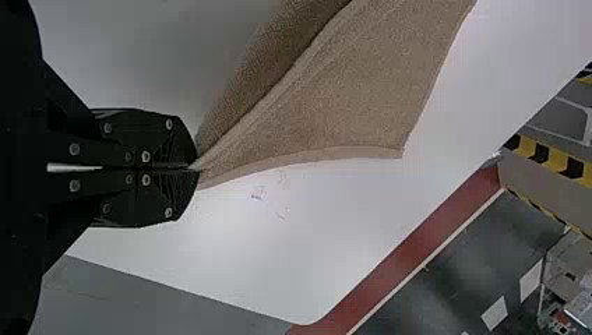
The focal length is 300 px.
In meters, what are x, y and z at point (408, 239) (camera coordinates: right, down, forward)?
(0.869, 0.590, 2.437)

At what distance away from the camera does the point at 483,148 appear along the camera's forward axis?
1.665 ft

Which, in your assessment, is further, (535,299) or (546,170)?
(535,299)

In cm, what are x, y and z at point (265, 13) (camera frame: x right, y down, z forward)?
(-2.7, -12.0, 23.6)

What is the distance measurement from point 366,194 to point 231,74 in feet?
0.836

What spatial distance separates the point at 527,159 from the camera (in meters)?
2.075

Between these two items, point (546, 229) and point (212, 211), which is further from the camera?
point (546, 229)

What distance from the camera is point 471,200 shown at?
2625 mm

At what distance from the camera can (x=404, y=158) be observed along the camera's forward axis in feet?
1.363

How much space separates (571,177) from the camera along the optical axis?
5.996ft

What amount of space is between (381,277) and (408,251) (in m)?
0.310

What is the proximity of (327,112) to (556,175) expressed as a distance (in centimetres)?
232.5

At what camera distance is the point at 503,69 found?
41.7 centimetres

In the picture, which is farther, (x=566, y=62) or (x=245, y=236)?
(x=566, y=62)

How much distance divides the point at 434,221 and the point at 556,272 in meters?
5.815

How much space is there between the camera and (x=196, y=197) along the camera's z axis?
290 millimetres

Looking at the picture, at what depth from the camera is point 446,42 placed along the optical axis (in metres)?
0.330

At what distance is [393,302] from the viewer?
2.984 meters

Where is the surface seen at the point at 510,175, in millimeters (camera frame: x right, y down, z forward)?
(1692, 73, 2426)

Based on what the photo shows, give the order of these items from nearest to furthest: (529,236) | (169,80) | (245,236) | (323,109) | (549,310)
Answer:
1. (169,80)
2. (323,109)
3. (245,236)
4. (529,236)
5. (549,310)

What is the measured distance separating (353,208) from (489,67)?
262mm

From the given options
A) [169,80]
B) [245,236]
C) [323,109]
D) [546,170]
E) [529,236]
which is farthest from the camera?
[529,236]

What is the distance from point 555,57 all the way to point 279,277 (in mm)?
535
